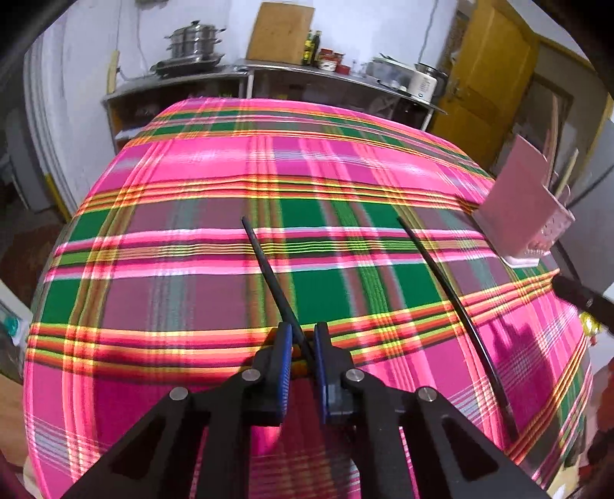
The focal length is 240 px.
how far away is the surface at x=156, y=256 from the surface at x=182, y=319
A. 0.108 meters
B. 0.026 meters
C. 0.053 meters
C.

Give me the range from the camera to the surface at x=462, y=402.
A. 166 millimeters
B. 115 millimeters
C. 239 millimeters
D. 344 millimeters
B.

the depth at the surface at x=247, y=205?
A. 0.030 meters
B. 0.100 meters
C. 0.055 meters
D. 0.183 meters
D.

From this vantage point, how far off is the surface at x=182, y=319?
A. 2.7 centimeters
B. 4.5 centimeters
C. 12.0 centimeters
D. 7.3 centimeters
C.

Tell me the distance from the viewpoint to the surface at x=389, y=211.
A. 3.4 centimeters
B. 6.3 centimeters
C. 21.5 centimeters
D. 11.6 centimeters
C.

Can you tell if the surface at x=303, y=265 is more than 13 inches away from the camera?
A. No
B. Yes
A.

